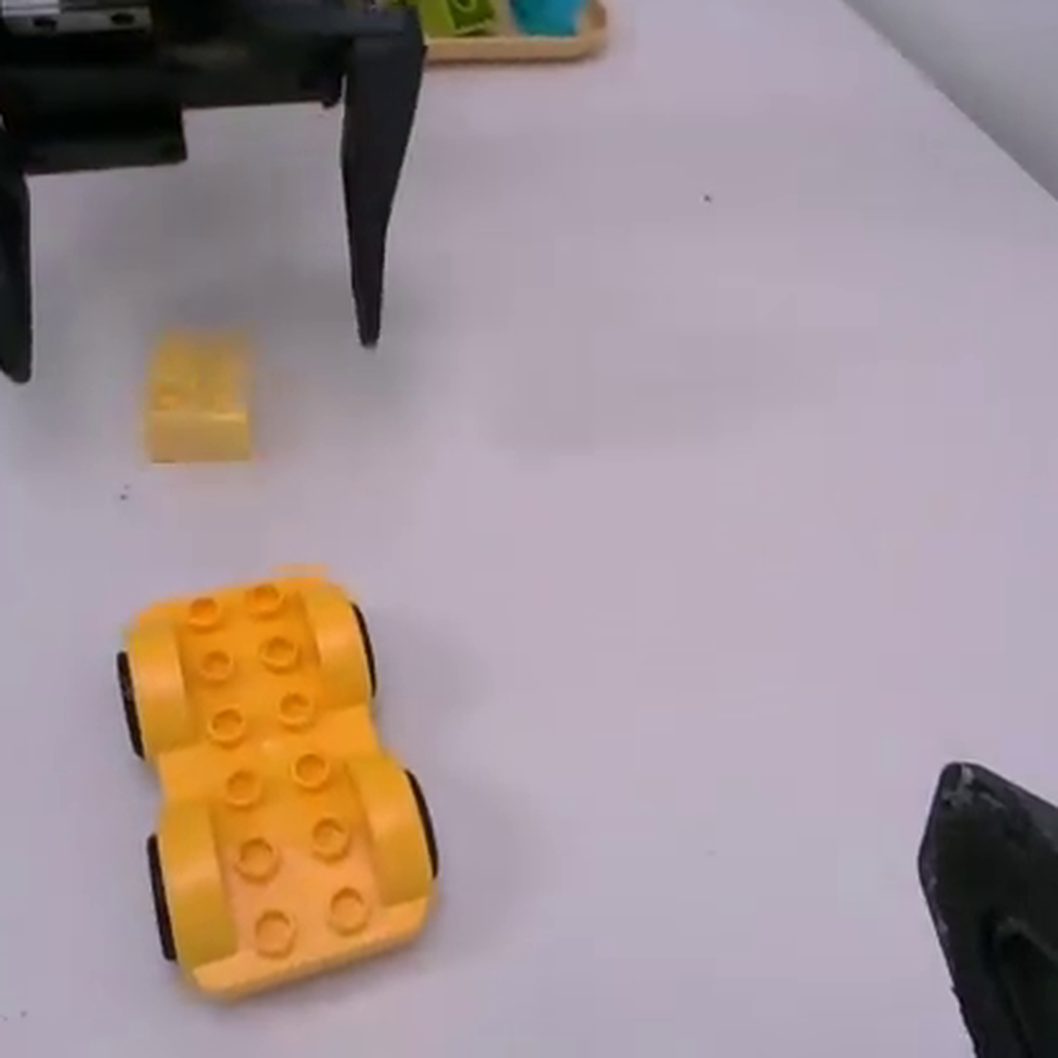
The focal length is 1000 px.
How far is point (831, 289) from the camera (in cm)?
40.9
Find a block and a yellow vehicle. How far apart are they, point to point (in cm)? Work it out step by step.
Block: pixel (198, 423), depth ≈ 30.7 cm
Yellow vehicle: pixel (294, 854), depth ≈ 21.9 cm
Gap across the image ≈ 10.7 cm
Depth gap = 30.7 - 21.9 = 8.8 cm
Straight-line distance = √(gap across the image² + depth gap²) = √(10.7² + 8.8²) = 13.9 cm
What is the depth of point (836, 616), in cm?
30.2
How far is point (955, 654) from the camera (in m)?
0.298
